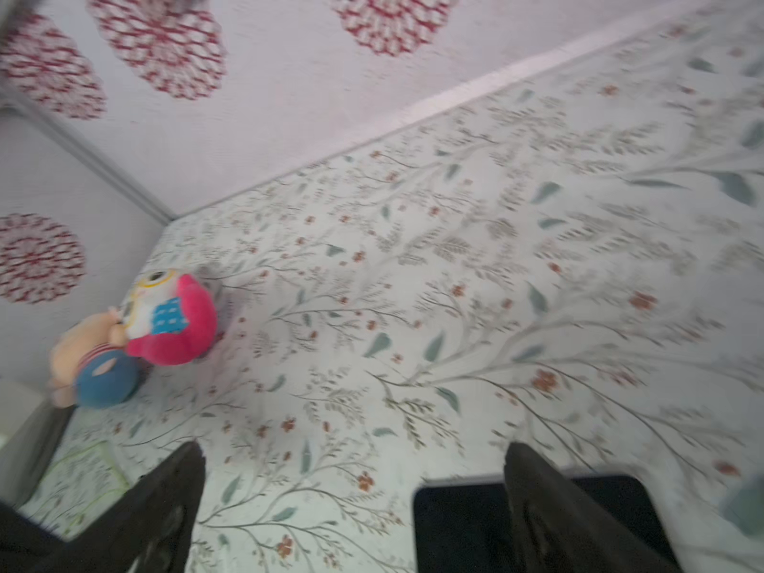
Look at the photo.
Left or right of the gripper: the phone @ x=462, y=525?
Right.
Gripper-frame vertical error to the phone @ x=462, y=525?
0.153 m down.
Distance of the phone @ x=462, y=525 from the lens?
Approx. 0.222 m.
